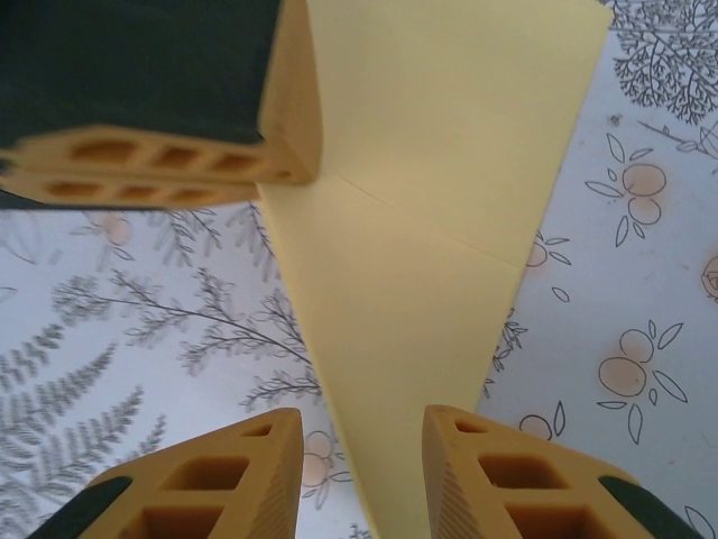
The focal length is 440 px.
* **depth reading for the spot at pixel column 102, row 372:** 148 mm.
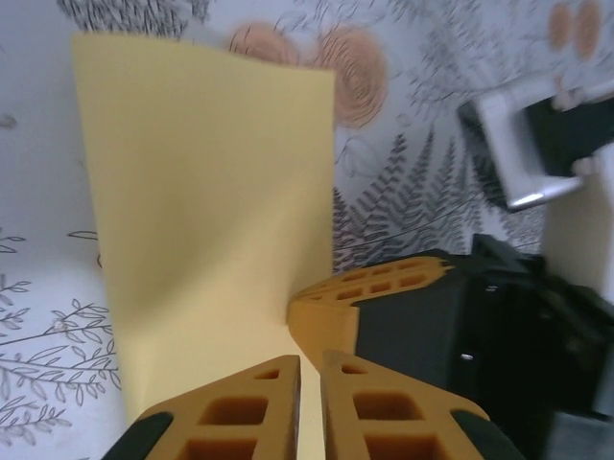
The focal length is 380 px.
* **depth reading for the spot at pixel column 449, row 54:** 184 mm.
